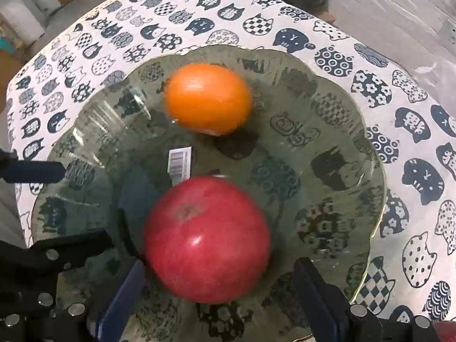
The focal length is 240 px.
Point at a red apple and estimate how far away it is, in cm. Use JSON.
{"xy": [207, 238], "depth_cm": 10.7}
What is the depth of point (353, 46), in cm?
18.5
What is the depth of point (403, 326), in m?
0.060
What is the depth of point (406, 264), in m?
0.128
